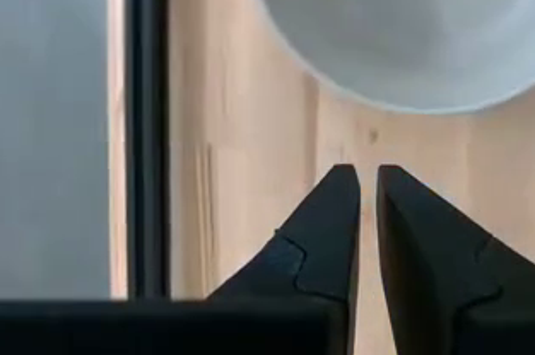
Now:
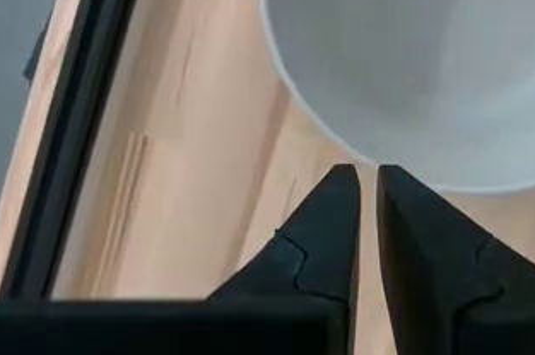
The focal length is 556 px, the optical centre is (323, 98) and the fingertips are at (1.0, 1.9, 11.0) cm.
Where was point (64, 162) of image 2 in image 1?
[149, 182]
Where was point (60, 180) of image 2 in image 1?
[150, 196]
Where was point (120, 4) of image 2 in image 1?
[156, 41]
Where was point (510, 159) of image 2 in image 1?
[510, 68]
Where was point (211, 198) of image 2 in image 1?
[276, 182]
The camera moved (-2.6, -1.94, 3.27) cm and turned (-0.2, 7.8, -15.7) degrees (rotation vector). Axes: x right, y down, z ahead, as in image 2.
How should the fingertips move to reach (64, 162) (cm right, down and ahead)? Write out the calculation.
In image 1: (149, 182)
Lens distortion: small
Without the rotation = (149, 182) rotated by (0.2, -7.8, 15.7) degrees = (45, 121)
Disparity in y = 121 − 162 = -41 px
Pixels from centre = 121 − 98 = 23 px
Depth = (focal length × move down − pixels from centre × move ahead) ÷ disparity = (556 × (-1.94) − 23 × 3.27) ÷ (-41) = (-1078.64 − 75.21) ÷ (-41) = -1153.85 ÷ (-41) = 28.1 cm
Right of the camera = (x − centre x) × depth ÷ focal length = (64 − 323) × 28.1 ÷ 556 = -13.1 cm
Down from the camera = (y − centre y) × depth ÷ focal length = (162 − 98) × 28.1 ÷ 556 = 3.2 cm
Offset = (right, down, depth) − fingertips = (-13.1, 3.2, 28.1) − (1.0, 1.9, 11.0) = (-14.1, 1.3, 17.1) cm
Between the fingers? no
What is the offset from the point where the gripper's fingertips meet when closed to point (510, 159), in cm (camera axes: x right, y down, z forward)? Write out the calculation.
In image 1: (510, 68)
Lens distortion: small
Without the rotation = (510, 68) rotated by (0.2, -7.8, 15.7) degrees = (431, 107)
Disparity in x = 431 − 510 = -79 px
Pixels from centre = 431 − 323 = 108 px
Depth = (focal length × move right − pixels from centre × move ahead) ÷ disparity = (556 × (-2.6) − 108 × 3.27) ÷ (-79) = (-1445.6 − 353.16) ÷ (-79) = -1798.76 ÷ (-79) = 22.8 cm
Right of the camera = (x − centre x) × depth ÷ focal length = (510 − 323) × 22.8 ÷ 556 = 7.7 cm
Down from the camera = (y − centre y) × depth ÷ focal length = (159 − 98) × 22.8 ÷ 556 = 2.5 cm
Offset = (right, down, depth) − fingertips = (7.7, 2.5, 22.8) − (1.0, 1.9, 11.0) = (6.7, 0.6, 11.8) cm
Between the fingers? no
